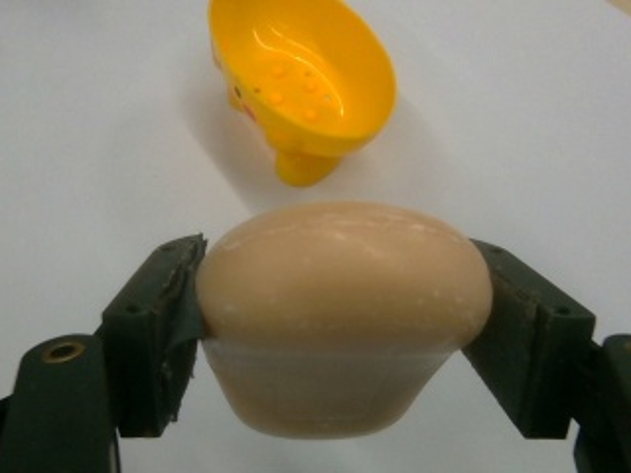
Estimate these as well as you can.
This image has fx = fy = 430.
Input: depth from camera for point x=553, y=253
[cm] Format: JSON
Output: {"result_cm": 23.3}
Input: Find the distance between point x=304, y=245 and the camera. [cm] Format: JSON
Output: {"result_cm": 7.4}
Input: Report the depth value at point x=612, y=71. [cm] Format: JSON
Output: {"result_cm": 31.1}
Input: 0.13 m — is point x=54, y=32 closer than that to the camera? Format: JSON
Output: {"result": false}
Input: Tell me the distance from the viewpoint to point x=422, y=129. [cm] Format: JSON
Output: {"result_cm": 26.6}
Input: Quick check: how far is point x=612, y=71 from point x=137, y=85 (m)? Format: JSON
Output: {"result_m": 0.323}
